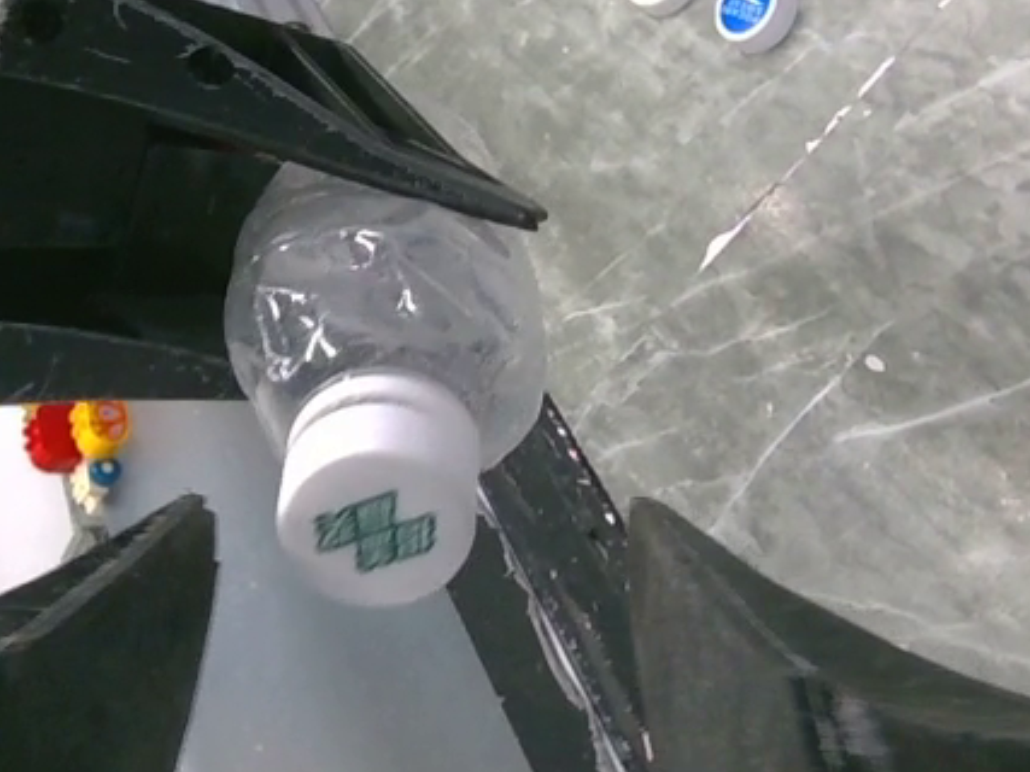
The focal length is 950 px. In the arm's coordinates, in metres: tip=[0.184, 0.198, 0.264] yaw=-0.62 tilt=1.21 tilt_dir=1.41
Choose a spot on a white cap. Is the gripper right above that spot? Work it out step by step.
White cap: pixel (379, 474)
Going straight down, the gripper lands at: (420, 513)
Gap right in the image ≈ 0.009 m (measured in the arm's xy plane; from this camera angle, the point appears left of the landing spot)
Gap up in the image ≈ 0.005 m
Image right, in the arm's axes = (cos(yaw), sin(yaw)) = (cos(-0.62), sin(-0.62)) = (0.814, -0.581)
Image up, in the arm's axes = (-sin(yaw), cos(yaw)) = (0.581, 0.814)
Move = gap right × image right + gap up × image up = 0.009 × (0.814, -0.581) + 0.005 × (0.581, 0.814) = (0.010, -0.001) m
New position = tip + move = (0.184, 0.198) + (0.010, -0.001) = (0.194, 0.197) m
Distance to move = √(0.010² + (-0.001)²) = 0.010 m
Lined up (within 0.02 m)? 0.010 < 0.02, so yes
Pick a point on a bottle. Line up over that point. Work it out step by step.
Bottle: pixel (384, 317)
Going straight down, the gripper lands at: (420, 513)
Gap right in the image ≈ -0.013 m
Gap up in the image ≈ 0.034 m
Image right, in the arm's axes = (cos(yaw), sin(yaw)) = (cos(-0.62), sin(-0.62)) = (0.814, -0.581)
Image up, in the arm's axes = (-sin(yaw), cos(yaw)) = (0.581, 0.814)
Move = gap right × image right + gap up × image up = -0.013 × (0.814, -0.581) + 0.034 × (0.581, 0.814) = (0.009, 0.035) m
New position = tip + move = (0.184, 0.198) + (0.009, 0.035) = (0.193, 0.233) m
Distance to move = √(0.009² + 0.035²) = 0.036 m
Lined up already (within 0.02 m)? 0.036 ≥ 0.02, so no
